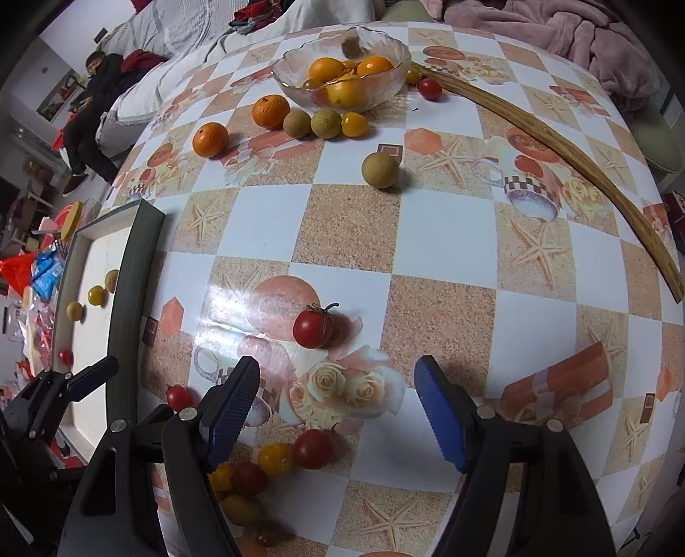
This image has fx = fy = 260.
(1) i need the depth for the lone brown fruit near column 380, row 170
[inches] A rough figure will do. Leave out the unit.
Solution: 6
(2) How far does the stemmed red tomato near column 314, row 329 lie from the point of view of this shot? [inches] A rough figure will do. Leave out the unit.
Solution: 5
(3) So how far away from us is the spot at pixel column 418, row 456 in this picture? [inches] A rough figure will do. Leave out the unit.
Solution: 5
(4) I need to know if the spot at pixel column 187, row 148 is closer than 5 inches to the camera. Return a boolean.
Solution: false
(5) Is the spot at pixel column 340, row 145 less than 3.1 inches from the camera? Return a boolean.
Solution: false
